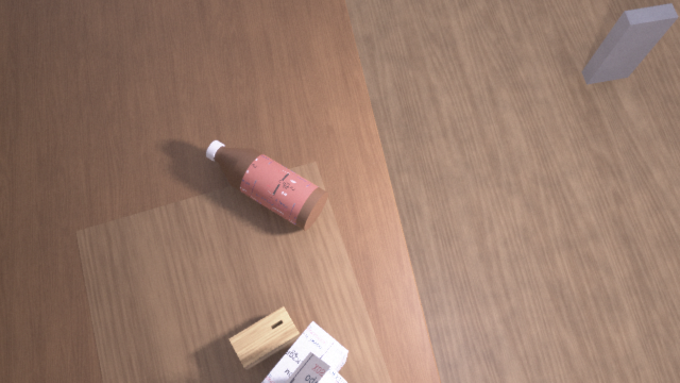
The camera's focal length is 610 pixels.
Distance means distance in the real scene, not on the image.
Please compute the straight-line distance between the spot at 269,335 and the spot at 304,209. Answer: 18.2cm
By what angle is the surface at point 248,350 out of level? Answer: 0 degrees
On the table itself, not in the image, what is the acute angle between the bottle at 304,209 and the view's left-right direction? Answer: 32 degrees
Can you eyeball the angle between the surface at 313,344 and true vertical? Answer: 90 degrees
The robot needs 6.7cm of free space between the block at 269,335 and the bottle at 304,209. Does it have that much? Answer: Yes
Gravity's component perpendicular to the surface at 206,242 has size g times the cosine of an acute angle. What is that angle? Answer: 0 degrees
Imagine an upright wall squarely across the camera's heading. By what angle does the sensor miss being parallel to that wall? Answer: 68 degrees
